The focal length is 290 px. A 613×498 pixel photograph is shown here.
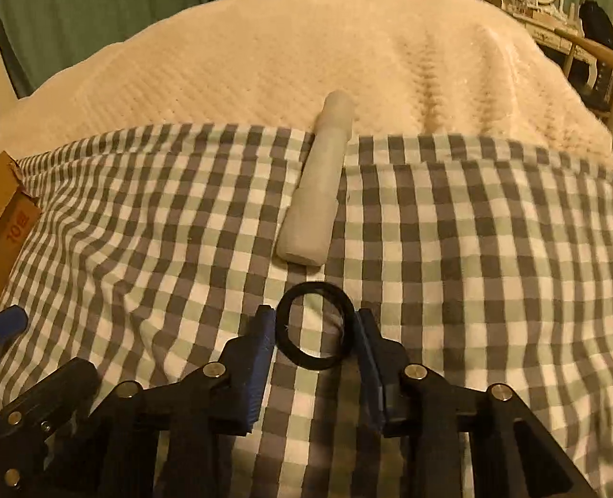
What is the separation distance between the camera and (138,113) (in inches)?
8.33

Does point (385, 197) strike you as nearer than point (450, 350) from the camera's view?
No

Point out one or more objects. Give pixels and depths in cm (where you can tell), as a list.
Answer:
- checked cloth (482, 254): 11.4 cm
- white tube (317, 196): 14.7 cm
- black ring (315, 327)

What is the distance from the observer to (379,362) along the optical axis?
84 millimetres

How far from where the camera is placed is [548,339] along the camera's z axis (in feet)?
0.298

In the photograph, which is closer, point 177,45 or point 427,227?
point 427,227

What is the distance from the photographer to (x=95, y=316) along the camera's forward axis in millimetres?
125

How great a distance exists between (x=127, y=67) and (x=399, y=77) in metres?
0.298

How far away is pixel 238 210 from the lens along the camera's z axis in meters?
0.154

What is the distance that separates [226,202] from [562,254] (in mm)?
179

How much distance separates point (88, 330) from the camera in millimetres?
121

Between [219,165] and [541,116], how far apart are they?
0.850 ft

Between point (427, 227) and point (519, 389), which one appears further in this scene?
point (427, 227)

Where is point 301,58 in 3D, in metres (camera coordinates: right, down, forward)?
(-0.006, -0.163, 0.214)

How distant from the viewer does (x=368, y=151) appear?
0.164 meters

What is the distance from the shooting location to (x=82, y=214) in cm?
16.9

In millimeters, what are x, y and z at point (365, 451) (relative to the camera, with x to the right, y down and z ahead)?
(22, 77, 91)

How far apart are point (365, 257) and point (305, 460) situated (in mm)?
93
